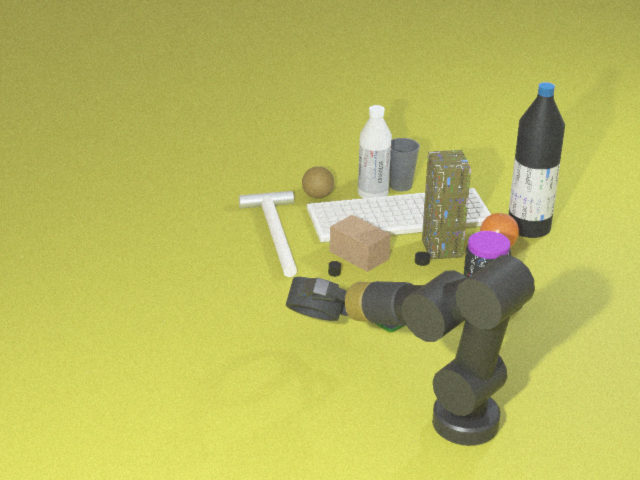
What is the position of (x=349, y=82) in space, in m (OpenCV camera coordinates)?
(0.073, -0.387, 3.081)

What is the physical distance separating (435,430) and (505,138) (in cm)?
103.6

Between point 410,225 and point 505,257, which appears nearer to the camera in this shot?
point 505,257

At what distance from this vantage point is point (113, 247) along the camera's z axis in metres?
2.432

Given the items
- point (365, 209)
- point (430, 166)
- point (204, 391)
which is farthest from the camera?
point (365, 209)

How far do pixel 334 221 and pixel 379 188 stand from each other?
0.150 metres

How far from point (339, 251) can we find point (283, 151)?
0.441 m

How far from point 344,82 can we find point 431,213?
2.618ft

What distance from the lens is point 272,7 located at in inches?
137.12

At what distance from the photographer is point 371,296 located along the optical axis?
1983 millimetres

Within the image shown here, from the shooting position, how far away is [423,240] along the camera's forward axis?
245.8cm

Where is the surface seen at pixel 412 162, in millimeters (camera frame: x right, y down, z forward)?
(192, -160, 2595)

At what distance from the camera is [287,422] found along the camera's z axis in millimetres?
2005

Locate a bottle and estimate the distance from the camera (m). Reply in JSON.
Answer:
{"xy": [537, 165], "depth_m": 2.401}

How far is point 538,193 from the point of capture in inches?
95.78

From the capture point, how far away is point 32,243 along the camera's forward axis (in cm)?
243.9

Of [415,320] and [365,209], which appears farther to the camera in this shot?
[365,209]

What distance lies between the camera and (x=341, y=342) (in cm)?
218.7
